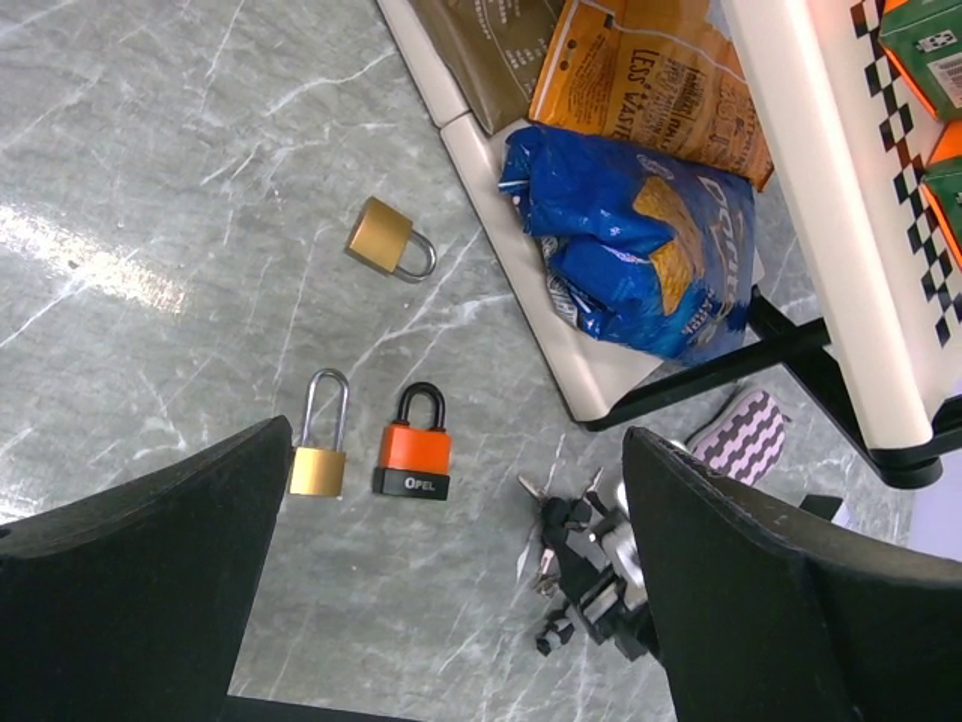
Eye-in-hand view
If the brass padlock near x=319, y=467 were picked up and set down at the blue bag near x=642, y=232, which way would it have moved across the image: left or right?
right
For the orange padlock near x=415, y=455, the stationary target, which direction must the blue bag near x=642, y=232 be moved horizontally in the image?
left
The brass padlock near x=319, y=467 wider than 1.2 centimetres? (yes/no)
yes
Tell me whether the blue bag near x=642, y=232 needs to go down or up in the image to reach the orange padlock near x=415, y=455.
down
